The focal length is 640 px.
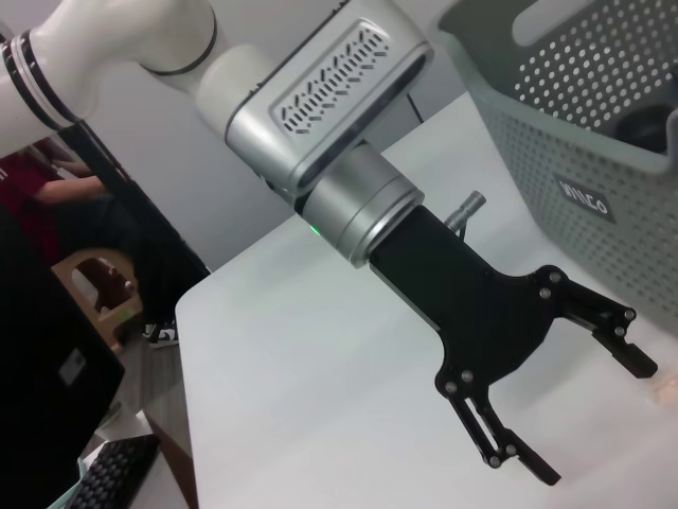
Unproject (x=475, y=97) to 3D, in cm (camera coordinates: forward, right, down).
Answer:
(42.8, 8.6, -10.8)

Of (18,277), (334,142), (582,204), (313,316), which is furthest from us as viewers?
(18,277)

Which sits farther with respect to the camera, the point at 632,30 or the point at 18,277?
the point at 18,277

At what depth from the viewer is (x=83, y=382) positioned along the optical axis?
3.111 feet

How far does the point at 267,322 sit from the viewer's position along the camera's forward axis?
0.68 metres

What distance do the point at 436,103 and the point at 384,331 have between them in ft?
1.67

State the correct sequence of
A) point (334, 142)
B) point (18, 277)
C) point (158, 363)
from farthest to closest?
point (158, 363), point (18, 277), point (334, 142)

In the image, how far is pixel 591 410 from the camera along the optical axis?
39.8 cm

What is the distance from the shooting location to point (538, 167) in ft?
1.35

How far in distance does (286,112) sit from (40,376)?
2.338ft

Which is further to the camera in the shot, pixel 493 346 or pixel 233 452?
pixel 233 452

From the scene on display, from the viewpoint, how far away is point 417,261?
34.0 centimetres

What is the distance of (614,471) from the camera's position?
0.36m

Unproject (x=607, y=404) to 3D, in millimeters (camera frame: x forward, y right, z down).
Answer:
(395, 160, 89)

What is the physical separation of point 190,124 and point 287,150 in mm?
597

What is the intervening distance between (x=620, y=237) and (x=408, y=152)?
18.09 inches

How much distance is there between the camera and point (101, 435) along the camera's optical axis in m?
1.06

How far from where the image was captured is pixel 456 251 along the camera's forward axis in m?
0.34

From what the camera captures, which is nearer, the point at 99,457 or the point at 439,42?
the point at 439,42

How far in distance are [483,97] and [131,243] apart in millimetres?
2219

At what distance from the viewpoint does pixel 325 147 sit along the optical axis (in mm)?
314

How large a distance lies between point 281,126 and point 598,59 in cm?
33.7

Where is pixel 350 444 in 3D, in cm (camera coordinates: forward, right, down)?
(48.4, 0.4, 14.0)
